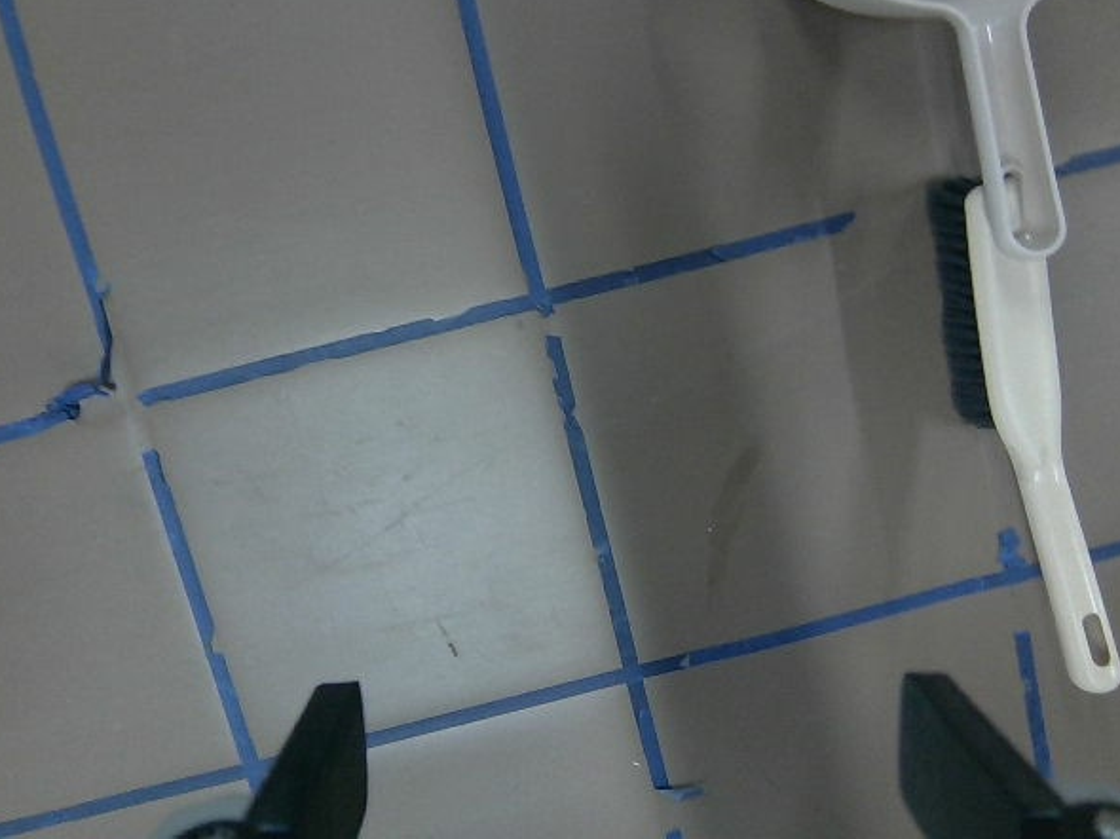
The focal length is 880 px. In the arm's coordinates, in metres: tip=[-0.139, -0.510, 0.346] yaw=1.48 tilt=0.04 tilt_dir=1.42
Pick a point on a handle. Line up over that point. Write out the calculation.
Handle: at (1001, 88)
Where the gripper would land: (557, 416)
Offset right in the image ≈ 0.222 m
Offset up in the image ≈ 0.167 m
Image right, in the arm's axes = (cos(yaw), sin(yaw)) = (cos(1.48), sin(1.48)) = (0.091, 0.996)
Image up, in the arm's axes = (-sin(yaw), cos(yaw)) = (-0.996, 0.091)
Move = offset right × image right + offset up × image up = 0.222 × (0.091, 0.996) + 0.167 × (-0.996, 0.091) = (-0.146, 0.236) m
Goal = tip + move = (-0.139, -0.510) + (-0.146, 0.236) = (-0.285, -0.274) m
Distance to move = √((-0.146)² + 0.236²) = 0.278 m
Lined up to begin with (within 0.02 m)? 0.278 ≥ 0.02, so no
